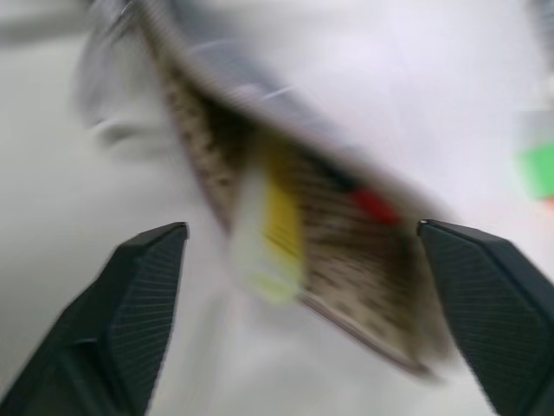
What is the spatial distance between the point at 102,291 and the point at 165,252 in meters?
0.022

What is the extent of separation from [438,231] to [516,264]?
0.024 m

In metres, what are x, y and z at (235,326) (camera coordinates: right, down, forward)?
(-0.019, 0.059, 0.171)

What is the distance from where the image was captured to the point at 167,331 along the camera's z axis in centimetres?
8.4

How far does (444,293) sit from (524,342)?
1.08 inches

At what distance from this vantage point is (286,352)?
0.587 feet

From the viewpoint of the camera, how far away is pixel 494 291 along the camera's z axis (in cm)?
6.8

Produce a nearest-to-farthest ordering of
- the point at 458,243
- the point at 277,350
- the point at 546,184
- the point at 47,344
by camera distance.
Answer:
the point at 47,344
the point at 458,243
the point at 277,350
the point at 546,184

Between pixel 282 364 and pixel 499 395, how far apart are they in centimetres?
12.4

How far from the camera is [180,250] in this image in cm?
9.7

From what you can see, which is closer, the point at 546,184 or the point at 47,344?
the point at 47,344

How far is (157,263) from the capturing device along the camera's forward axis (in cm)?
7.8

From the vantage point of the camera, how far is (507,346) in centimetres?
6.5

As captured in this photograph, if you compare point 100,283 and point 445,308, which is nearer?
point 100,283

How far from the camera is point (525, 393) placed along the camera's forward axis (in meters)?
0.061

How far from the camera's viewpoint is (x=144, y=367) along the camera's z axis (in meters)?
0.069

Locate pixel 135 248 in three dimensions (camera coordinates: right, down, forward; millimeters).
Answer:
(-30, 9, 74)
